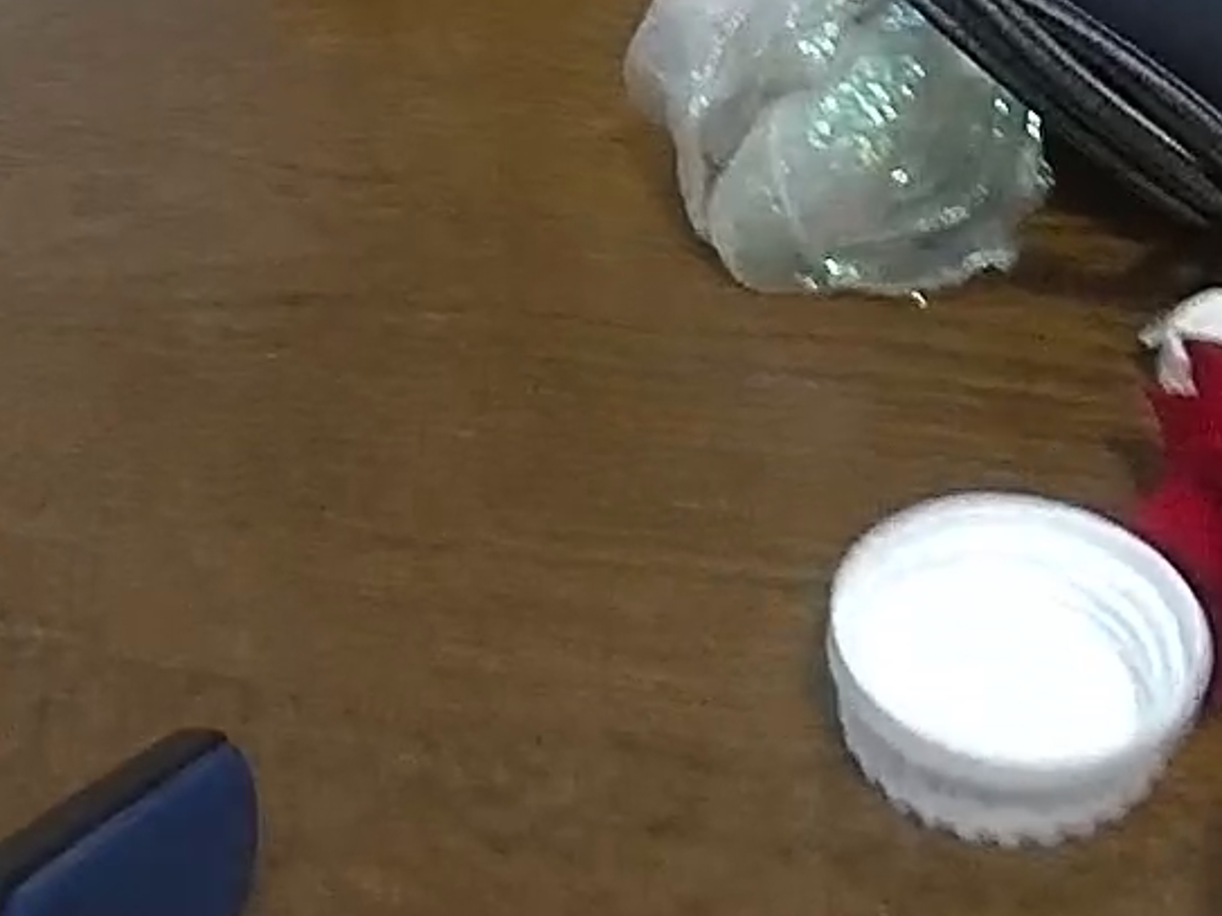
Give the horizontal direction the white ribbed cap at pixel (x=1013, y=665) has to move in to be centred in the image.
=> left
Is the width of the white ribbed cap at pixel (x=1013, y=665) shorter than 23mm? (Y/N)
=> N
